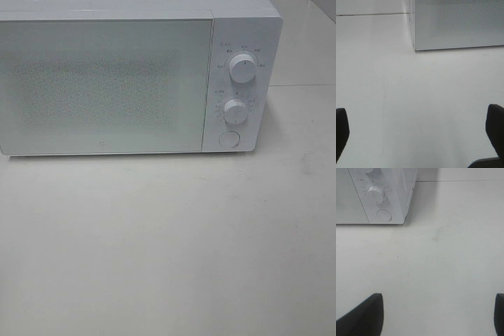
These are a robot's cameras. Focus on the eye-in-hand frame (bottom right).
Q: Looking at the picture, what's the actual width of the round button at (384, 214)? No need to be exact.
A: 4cm
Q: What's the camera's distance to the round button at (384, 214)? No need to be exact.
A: 51cm
